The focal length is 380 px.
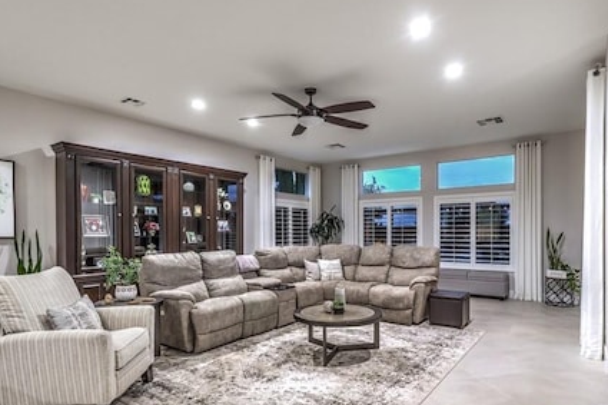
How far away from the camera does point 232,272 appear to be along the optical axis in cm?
502

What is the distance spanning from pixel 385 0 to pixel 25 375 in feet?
11.3

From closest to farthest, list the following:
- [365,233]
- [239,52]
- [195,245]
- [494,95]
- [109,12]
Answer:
1. [109,12]
2. [239,52]
3. [494,95]
4. [195,245]
5. [365,233]

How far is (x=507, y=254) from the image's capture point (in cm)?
695

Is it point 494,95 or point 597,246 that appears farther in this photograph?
point 494,95

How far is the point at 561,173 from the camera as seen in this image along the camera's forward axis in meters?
6.49

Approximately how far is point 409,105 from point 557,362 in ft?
11.0

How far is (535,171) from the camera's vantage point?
6610 mm

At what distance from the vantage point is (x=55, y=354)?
237cm

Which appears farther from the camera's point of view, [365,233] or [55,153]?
[365,233]

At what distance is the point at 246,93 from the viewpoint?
4680 mm

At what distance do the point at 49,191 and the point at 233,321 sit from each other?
281 cm

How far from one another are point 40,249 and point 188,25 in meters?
3.30

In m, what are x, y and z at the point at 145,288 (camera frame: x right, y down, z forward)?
(-1.72, 0.95, 4.13)

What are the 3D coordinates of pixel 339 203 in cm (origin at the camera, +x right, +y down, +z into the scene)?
(85, 7, 899)

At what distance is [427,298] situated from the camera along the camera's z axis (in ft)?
16.4

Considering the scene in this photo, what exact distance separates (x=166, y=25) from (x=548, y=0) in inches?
112

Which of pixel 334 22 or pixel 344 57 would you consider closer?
pixel 334 22

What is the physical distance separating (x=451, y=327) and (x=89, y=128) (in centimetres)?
537

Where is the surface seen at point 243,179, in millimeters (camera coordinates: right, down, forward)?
(-1093, -386, 7153)

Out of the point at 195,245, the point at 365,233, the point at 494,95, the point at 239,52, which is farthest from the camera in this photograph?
the point at 365,233

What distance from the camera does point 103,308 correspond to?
314 centimetres

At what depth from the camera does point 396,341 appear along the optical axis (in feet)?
13.5
